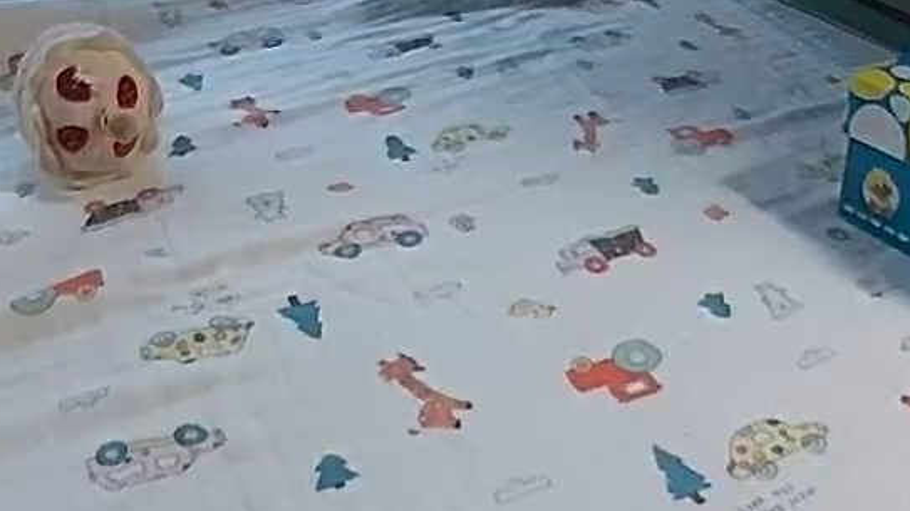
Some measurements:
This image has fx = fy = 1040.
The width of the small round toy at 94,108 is 8.1 centimetres.
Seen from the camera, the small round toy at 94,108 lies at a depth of 52.5 centimetres.
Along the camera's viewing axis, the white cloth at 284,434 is 40.1 centimetres out.
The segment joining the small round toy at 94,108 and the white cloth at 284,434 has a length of 23.1 centimetres.
